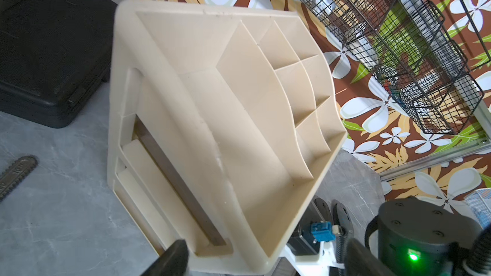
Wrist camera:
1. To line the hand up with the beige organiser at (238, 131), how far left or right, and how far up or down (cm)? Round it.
3 cm left; 1 cm up
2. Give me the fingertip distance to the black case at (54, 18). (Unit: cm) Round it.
42 cm
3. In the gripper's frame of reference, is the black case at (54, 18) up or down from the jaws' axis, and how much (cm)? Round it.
11 cm up
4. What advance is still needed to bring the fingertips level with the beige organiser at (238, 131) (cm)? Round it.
12 cm
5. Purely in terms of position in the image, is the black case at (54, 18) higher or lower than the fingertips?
higher
